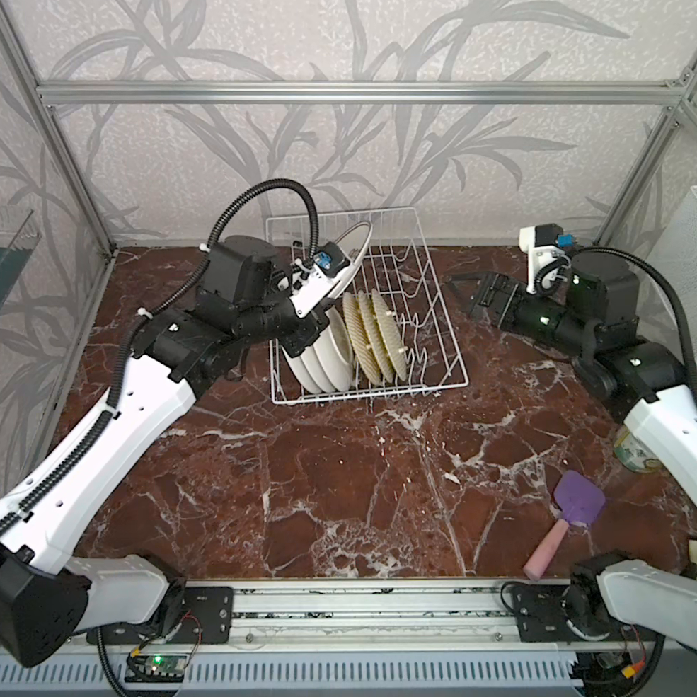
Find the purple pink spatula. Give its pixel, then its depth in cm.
(577, 499), 83.8 cm
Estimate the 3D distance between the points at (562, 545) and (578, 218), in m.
0.74
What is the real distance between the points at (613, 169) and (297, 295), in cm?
87.8
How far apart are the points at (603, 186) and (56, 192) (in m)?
1.18
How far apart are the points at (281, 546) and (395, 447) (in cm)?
25.1
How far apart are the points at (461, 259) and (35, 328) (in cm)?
91.0
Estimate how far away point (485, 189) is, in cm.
117.4
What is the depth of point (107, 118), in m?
1.02
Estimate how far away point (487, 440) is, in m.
0.93
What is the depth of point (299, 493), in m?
0.87
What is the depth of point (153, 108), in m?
1.01
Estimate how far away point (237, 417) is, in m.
0.96
